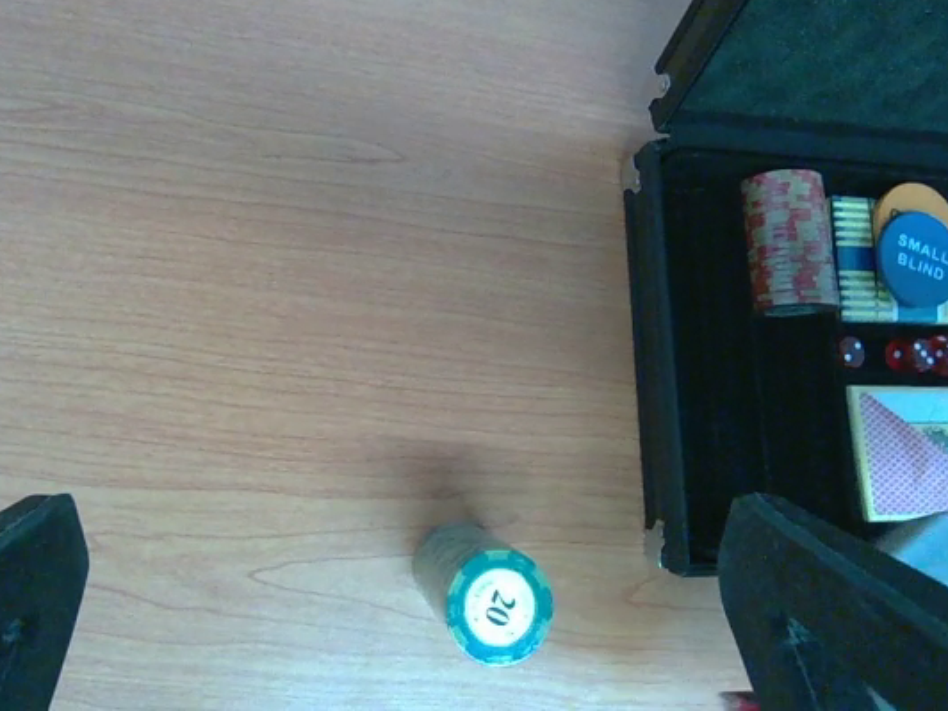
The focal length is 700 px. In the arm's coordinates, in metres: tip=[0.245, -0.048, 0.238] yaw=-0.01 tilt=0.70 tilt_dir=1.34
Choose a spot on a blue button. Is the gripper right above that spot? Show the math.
Blue button: pixel (916, 248)
Where the gripper would land: (311, 483)
Gap right in the picture ≈ 0.298 m
Gap up in the picture ≈ 0.113 m
Picture right, in the arm's axes = (cos(yaw), sin(yaw)) = (cos(-0.01), sin(-0.01)) = (1.000, -0.010)
Picture up, in the arm's axes = (-sin(yaw), cos(yaw)) = (0.010, 1.000)
Move = gap right × picture right + gap up × picture up = 0.298 × (1.000, -0.010) + 0.113 × (0.010, 1.000) = (0.299, 0.110) m
New position = tip + move = (0.245, -0.048) + (0.299, 0.110) = (0.544, 0.062) m
Length of the move = √(0.299² + 0.110²) = 0.319 m
Lined up (within 0.02 m)? 0.319 ≥ 0.02, so no
